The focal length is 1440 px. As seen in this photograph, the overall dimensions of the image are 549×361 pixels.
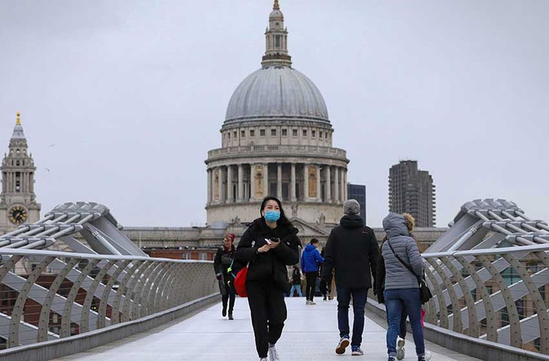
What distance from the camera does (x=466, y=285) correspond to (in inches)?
750

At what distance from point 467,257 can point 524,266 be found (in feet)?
14.0

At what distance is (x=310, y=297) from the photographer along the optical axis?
37719 millimetres

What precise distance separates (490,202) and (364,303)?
1327cm

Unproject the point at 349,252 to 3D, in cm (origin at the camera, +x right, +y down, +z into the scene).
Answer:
(98, 95, 1888)

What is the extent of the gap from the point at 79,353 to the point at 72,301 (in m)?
0.96

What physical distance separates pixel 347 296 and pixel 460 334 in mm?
1904

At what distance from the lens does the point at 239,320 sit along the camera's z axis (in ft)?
95.3

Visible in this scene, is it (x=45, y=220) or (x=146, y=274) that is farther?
(x=45, y=220)

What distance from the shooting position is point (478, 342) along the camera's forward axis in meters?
18.2

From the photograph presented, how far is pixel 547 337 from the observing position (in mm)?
15570

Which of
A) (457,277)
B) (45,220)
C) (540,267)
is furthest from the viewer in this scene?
(45,220)

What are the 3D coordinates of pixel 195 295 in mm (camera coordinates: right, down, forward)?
(-2132, 3112, 38969)

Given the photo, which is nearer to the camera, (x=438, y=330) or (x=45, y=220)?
(x=438, y=330)

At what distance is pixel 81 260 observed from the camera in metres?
18.9

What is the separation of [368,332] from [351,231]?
5714mm

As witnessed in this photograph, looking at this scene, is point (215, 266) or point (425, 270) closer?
point (425, 270)

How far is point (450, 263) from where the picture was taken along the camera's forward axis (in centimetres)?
1973

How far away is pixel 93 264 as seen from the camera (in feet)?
64.8

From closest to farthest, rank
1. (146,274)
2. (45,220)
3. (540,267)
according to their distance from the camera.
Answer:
(540,267)
(146,274)
(45,220)

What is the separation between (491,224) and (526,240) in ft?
10.8

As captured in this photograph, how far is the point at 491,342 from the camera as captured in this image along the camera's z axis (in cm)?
1777

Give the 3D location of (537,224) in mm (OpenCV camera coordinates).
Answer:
(5475, 911, 30016)
